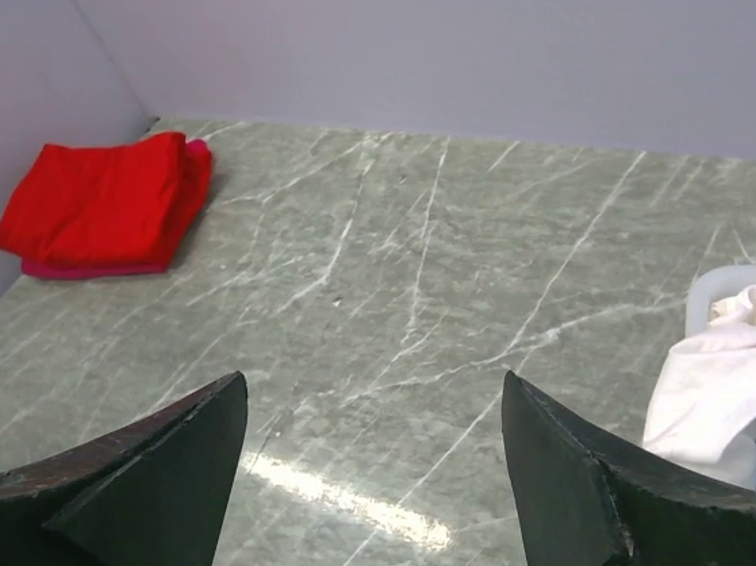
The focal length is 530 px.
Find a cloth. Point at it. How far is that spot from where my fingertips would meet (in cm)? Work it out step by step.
Where the fingertips would meet: pixel (371, 388), depth ≈ 14.9 cm
Cloth: pixel (116, 206), depth ≈ 70.2 cm
Forward = object depth - fingertip depth = 70.2 - 14.9 = 55.3 cm
Right of the fingertips ≈ -35.9 cm
Down from the fingertips ≈ -17.3 cm
Distance = √(forward² + right² + down²) = √(55.3² + (-35.9)² + (-17.3)²) = 68.2 cm
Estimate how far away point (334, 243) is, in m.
0.647
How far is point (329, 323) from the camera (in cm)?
58.3
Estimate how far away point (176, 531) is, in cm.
10.2
